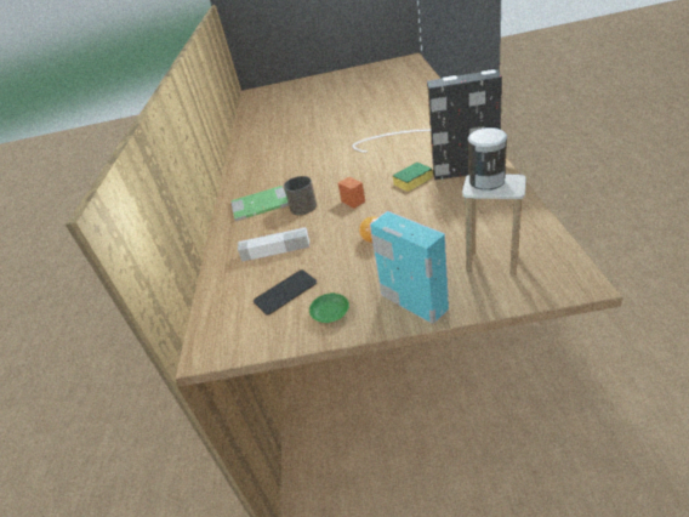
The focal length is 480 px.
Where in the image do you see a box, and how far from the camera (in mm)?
(411,265), 976 mm

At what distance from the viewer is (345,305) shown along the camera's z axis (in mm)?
1115

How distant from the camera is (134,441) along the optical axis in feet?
6.73

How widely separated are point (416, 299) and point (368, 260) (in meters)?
0.24

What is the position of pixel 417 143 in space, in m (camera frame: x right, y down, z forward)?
(0.262, -0.409, 1.699)

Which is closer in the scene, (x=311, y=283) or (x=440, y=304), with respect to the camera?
(x=440, y=304)

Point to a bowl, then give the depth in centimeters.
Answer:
(329, 307), 112.5 centimeters

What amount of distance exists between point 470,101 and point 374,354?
1.26 metres

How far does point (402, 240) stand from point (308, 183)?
60.4 cm

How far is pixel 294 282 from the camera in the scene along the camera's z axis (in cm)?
121.1

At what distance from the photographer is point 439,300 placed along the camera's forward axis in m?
1.02

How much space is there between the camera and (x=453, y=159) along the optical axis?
4.733 ft

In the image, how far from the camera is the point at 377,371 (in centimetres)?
212.6

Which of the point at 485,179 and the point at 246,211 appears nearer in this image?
the point at 485,179

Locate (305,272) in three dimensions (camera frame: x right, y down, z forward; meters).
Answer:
(-0.102, 0.036, 1.234)

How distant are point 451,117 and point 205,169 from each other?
80.4 cm

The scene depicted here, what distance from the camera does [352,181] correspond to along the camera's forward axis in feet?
4.69

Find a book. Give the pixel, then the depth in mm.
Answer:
[258,203], 1541 mm

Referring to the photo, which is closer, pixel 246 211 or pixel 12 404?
pixel 246 211

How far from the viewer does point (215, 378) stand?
3.443 feet
